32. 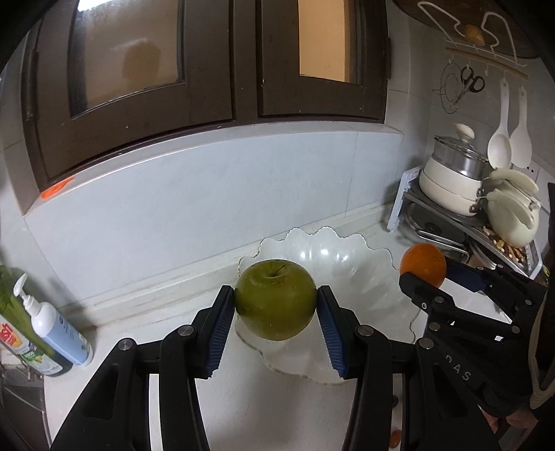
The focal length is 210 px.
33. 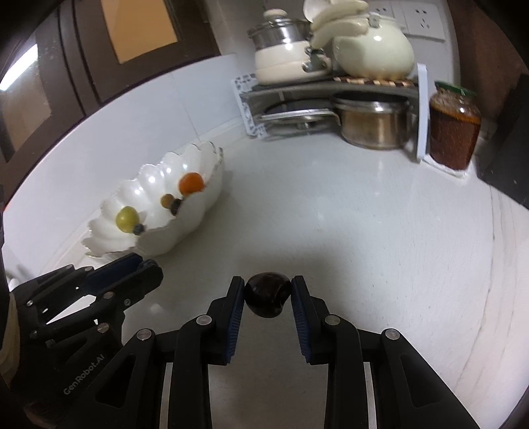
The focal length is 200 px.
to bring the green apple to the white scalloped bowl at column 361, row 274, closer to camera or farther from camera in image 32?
farther
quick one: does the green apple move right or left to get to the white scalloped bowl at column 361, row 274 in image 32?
right
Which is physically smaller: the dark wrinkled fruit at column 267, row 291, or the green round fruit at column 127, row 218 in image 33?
dark wrinkled fruit
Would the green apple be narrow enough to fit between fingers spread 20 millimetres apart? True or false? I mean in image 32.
false
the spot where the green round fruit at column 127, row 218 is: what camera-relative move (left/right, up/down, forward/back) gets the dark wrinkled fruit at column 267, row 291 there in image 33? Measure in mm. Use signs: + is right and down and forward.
-242, -50, 185
